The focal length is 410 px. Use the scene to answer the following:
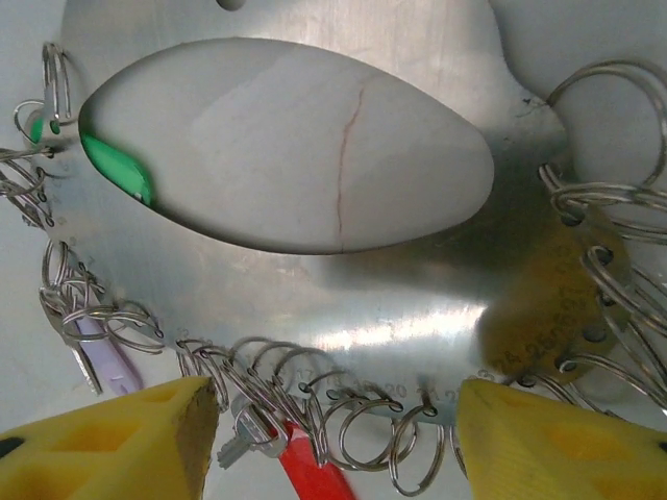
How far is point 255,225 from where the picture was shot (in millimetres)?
111

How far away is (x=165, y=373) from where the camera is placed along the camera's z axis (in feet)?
0.519

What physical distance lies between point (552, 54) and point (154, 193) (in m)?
0.106

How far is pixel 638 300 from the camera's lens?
0.078m

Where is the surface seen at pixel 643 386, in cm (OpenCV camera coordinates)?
(6.5, 2.9, 8.5)

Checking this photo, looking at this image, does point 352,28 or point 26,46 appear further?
point 26,46

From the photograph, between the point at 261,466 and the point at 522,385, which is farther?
the point at 261,466

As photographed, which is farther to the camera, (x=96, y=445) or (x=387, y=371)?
(x=387, y=371)

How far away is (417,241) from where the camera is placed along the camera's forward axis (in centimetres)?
9.3

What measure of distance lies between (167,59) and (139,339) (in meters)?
0.104

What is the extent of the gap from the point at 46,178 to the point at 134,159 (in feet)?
0.152

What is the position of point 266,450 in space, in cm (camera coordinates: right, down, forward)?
(-2.4, 7.2, 14.7)

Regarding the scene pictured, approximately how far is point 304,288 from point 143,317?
0.072 metres

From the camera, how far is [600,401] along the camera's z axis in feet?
0.297

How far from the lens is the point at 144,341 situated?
155 mm

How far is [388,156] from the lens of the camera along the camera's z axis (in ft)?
0.290

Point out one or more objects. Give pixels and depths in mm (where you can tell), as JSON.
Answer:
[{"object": "keyring", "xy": [399, 408]}, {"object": "lilac tag", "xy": [109, 359], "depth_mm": 171}, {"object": "green tag", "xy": [120, 167], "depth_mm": 122}, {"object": "small key", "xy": [245, 438], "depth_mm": 151}, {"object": "red tag", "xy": [307, 464], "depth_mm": 143}]

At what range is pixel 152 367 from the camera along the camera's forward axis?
0.525 ft
